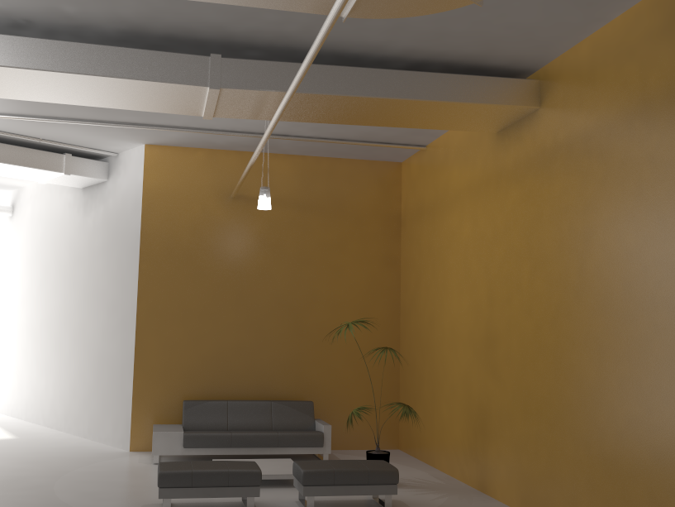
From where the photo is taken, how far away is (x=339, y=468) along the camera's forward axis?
742 cm

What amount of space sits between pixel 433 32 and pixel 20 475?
6.79m

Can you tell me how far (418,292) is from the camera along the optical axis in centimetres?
1080

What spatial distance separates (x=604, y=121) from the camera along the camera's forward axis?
6.44 metres

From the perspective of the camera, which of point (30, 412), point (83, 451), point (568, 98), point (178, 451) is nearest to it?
point (568, 98)

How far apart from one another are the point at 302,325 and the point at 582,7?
21.2 ft

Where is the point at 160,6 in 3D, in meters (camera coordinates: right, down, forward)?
(-1.51, -2.10, 6.16)

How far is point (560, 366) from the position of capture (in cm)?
697

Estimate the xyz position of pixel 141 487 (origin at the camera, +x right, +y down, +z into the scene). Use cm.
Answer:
(-219, 261, 813)

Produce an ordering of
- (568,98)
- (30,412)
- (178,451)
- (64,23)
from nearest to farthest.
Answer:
(64,23) → (568,98) → (178,451) → (30,412)

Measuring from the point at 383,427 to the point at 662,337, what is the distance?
6.30 meters

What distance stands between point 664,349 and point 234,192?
665 cm

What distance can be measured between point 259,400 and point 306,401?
2.27 feet

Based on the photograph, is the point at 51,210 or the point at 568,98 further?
the point at 51,210

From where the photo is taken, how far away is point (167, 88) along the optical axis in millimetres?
6829

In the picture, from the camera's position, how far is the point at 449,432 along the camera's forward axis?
31.0 feet

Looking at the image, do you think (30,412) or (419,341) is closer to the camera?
(419,341)

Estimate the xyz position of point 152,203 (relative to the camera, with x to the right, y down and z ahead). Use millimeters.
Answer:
(-2760, -739, 10809)

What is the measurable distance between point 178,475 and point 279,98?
3.77m

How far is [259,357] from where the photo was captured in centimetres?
1097

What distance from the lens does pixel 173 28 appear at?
6.63 m

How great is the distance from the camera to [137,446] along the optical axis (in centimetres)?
1044

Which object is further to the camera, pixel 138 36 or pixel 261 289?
pixel 261 289
